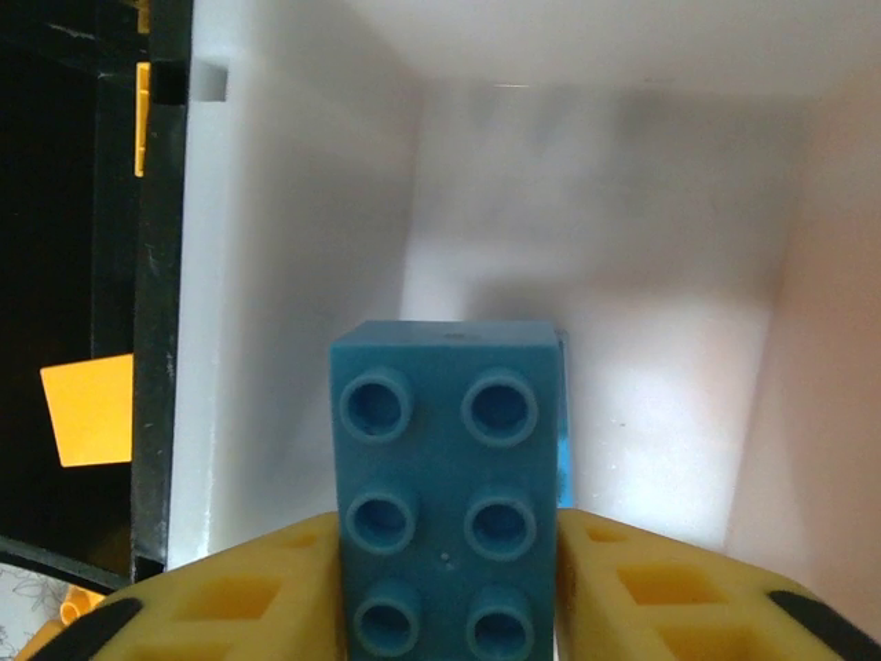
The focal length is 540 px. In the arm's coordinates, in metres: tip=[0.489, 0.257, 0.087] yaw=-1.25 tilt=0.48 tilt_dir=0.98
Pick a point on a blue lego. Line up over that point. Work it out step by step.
Blue lego: pixel (448, 467)
Spot straight below the gripper: (451, 535)
Offset right in the image ≈ 0.005 m
Offset up in the image ≈ 0.017 m
Image right, in the arm's axes = (cos(yaw), sin(yaw)) = (cos(-1.25), sin(-1.25)) = (0.315, -0.949)
Image up, in the arm's axes = (-sin(yaw), cos(yaw)) = (0.949, 0.315)
Move = offset right * image right + offset up * image up = 0.005 * (0.315, -0.949) + 0.017 * (0.949, 0.315) = (0.018, 0.001) m
Target = tip + move = (0.489, 0.257) + (0.018, 0.001) = (0.507, 0.258) m
Distance to move = sqrt(0.018^2 + 0.001^2) = 0.018 m
Lined up before the move (within 0.02 m)? 0.018 < 0.02, so yes
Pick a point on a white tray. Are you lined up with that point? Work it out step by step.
White tray: pixel (303, 276)
Spot straight below the gripper: (451, 535)
Offset right in the image ≈ -0.035 m
Offset up in the image ≈ 0.046 m
Image right, in the arm's axes = (cos(yaw), sin(yaw)) = (cos(-1.25), sin(-1.25)) = (0.315, -0.949)
Image up, in the arm's axes = (-sin(yaw), cos(yaw)) = (0.949, 0.315)
Move = offset right * image right + offset up * image up = -0.035 * (0.315, -0.949) + 0.046 * (0.949, 0.315) = (0.033, 0.048) m
Target = tip + move = (0.489, 0.257) + (0.033, 0.048) = (0.522, 0.305) m
Distance to move = sqrt(0.033^2 + 0.048^2) = 0.058 m
Lined up (within 0.02 m)? 0.058 >= 0.02, so no
